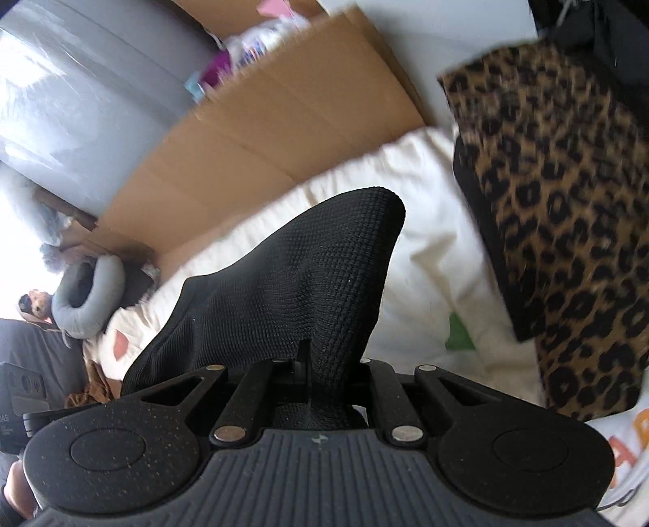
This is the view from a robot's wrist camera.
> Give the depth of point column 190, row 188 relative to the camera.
Roughly 52.9 centimetres from the viewpoint.
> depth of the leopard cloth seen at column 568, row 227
Maybe 15.9 centimetres.
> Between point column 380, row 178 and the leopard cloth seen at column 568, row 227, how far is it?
I'd say 24.7 centimetres.
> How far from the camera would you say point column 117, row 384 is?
Looks like 60.9 centimetres.
